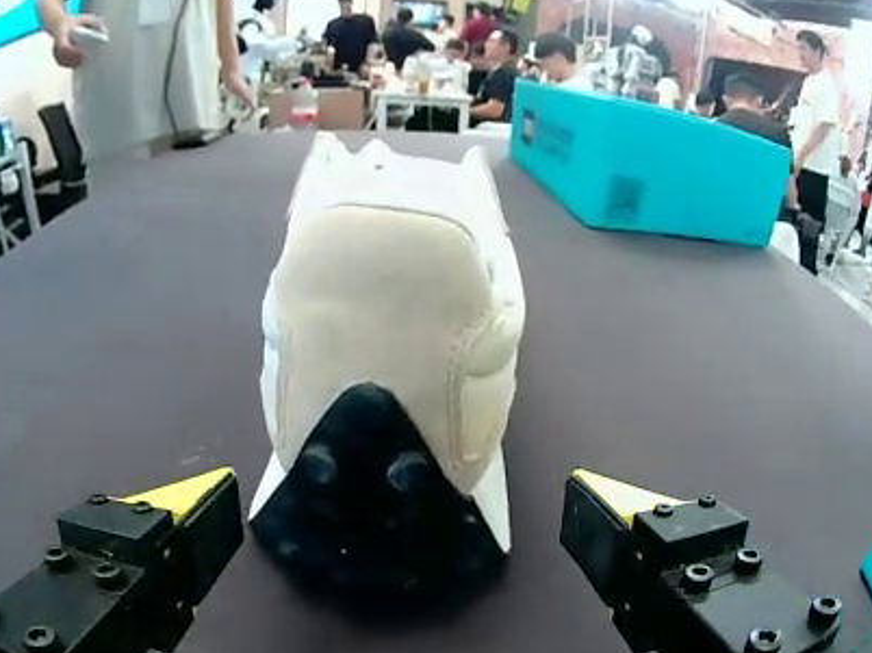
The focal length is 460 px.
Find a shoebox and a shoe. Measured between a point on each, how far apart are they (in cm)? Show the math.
Shoebox: pixel (640, 168), depth ≈ 42.0 cm
Shoe: pixel (395, 309), depth ≈ 10.0 cm
Offset in the image plane ≈ 29.4 cm
Depth offset = 42.0 - 10.0 = 32.0 cm
Distance = √(offset in the image plane² + depth offset²) = √(29.4² + 32.0²) = 43.5 cm
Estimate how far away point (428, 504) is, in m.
0.111
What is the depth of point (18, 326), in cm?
24.9
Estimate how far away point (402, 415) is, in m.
0.101
